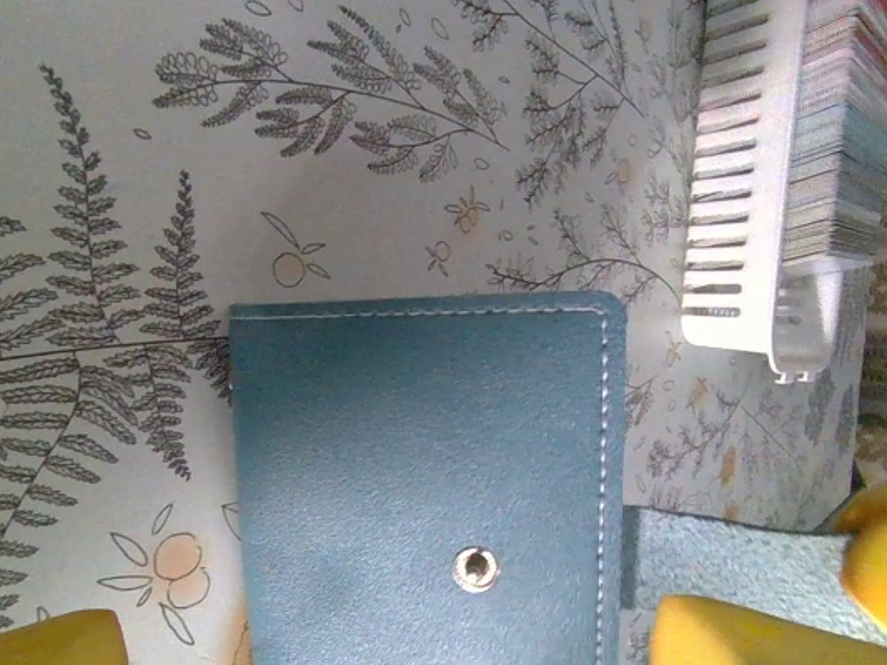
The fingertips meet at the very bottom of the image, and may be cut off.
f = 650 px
[request] Which direction and how far sideways to align the fingertips with the credit cards seen at <844, 115>?
A) 17.2 centimeters to the right
B) 17.2 centimeters to the left
[reply] A)
[request] by how far is the credit cards seen at <844, 115> above or below the gripper axis in the wrist cam image
A) 6.2 centimeters down
B) 6.2 centimeters up
[reply] B)
[request] how far ahead of the gripper tips is the credit cards seen at <844, 115> along its axis
A) 35.0 centimeters
B) 63.8 centimeters
C) 19.2 centimeters
D) 10.6 centimeters
[reply] C)
